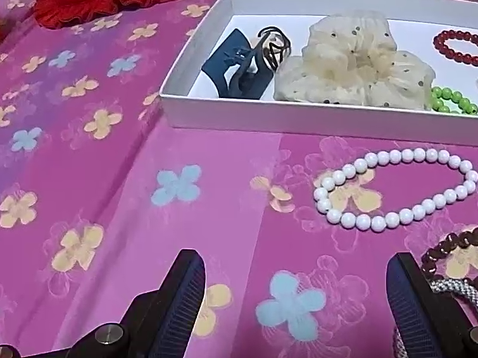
Would tapping the cream dotted scrunchie from the right move it closer to the middle of the image?
yes
Looking at this photo's reflection in a mirror, which side of the picture is the white tray at (363, 124) on, right or left?
left
